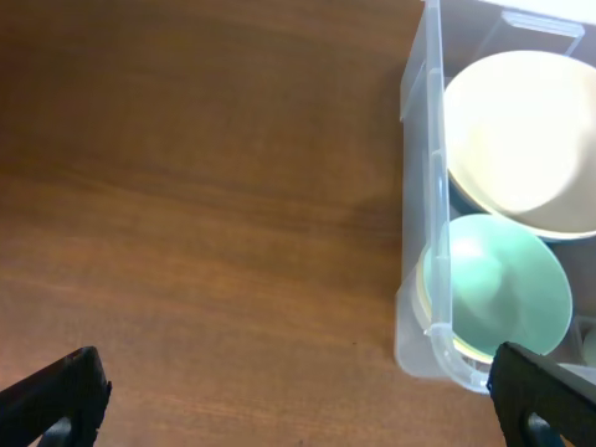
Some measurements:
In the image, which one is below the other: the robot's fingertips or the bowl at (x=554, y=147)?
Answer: In the image, the robot's fingertips are below the bowl at (x=554, y=147).
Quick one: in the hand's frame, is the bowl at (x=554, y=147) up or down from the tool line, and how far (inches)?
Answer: Move 1.6 inches down.
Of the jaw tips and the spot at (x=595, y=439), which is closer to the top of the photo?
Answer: The jaw tips are nearer the top of the photo than the spot at (x=595, y=439).
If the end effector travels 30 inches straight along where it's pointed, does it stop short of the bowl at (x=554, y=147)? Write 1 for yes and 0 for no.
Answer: 0
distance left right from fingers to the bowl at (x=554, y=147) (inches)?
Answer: From here, 10.5 inches right.
